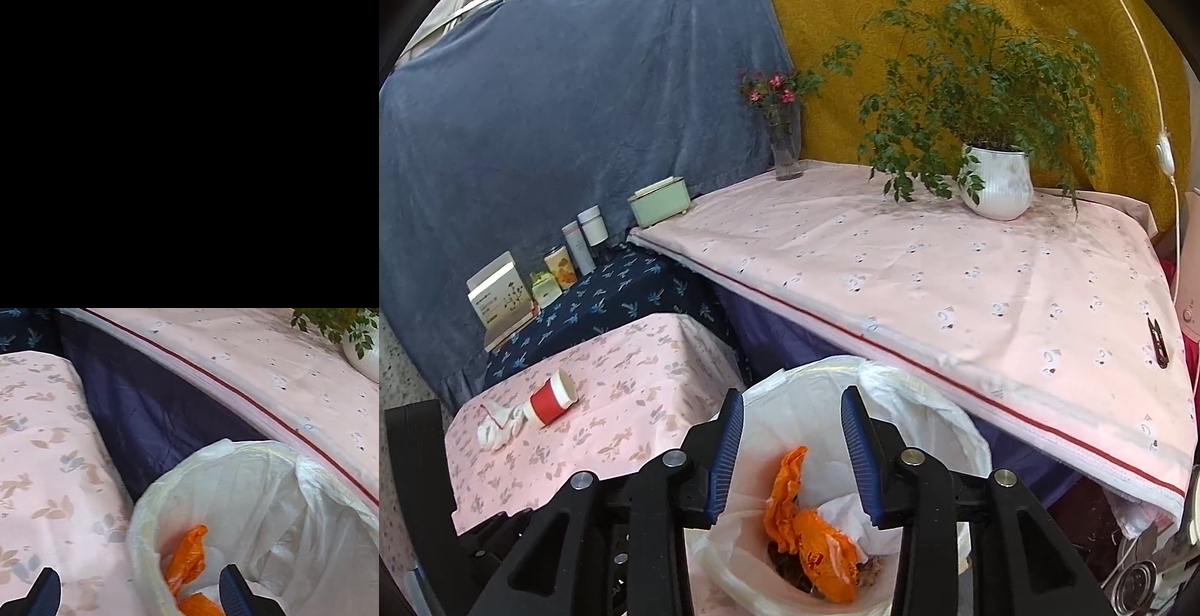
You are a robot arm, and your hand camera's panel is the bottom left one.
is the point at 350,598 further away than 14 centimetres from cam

yes

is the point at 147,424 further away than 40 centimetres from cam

yes

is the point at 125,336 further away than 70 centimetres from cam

no

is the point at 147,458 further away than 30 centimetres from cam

yes

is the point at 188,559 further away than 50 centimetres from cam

no

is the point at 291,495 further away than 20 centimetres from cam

yes

